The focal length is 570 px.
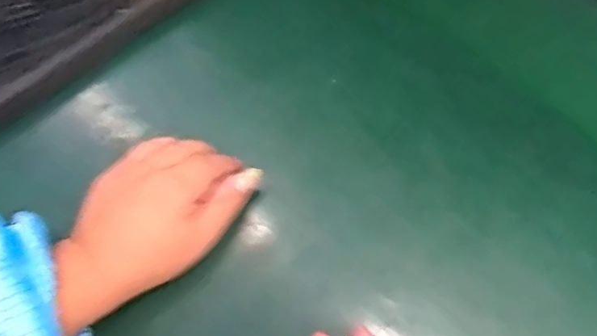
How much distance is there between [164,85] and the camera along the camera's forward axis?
18.22 inches

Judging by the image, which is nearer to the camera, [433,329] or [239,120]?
[433,329]

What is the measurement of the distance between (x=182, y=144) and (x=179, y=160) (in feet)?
0.06

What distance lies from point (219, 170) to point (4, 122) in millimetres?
176

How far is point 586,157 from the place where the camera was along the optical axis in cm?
40.9

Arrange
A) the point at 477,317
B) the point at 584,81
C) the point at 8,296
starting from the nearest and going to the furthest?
the point at 8,296, the point at 477,317, the point at 584,81

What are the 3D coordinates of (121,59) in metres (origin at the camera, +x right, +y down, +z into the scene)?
(-0.137, -0.087, 0.476)

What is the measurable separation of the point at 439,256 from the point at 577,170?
126 mm

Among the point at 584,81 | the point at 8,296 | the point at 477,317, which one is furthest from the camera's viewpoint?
the point at 584,81

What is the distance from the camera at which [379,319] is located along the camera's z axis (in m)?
0.39

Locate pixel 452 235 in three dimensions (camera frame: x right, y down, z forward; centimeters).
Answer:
(11.3, 4.9, 40.4)

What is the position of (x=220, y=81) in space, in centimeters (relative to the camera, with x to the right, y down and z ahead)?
(-5.8, -6.8, 45.8)

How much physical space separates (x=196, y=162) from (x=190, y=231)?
0.05 meters

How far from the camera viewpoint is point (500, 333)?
1.238 feet

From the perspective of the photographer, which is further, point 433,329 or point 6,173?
point 6,173

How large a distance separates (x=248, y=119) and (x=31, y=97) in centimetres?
16.1

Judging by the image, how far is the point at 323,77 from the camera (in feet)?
1.51

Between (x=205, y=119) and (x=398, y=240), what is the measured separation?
17.4cm

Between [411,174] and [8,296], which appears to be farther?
[411,174]

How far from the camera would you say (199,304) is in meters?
0.40

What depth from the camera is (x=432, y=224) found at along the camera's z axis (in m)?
0.41

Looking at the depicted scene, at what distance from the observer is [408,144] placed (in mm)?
440

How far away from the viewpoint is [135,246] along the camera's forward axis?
37.4 centimetres
